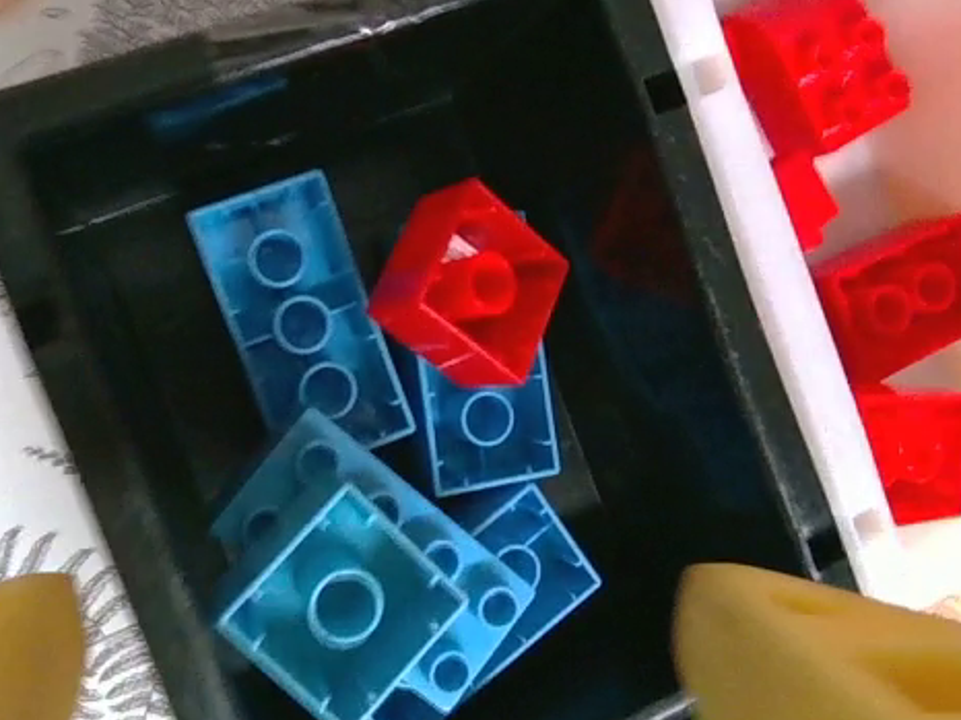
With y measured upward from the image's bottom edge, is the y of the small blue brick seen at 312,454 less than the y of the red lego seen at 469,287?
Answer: yes
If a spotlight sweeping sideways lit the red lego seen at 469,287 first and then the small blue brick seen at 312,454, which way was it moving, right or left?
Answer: left
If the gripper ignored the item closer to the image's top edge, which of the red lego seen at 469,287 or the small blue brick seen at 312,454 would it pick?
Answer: the small blue brick
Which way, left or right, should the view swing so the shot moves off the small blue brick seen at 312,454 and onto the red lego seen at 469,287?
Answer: right
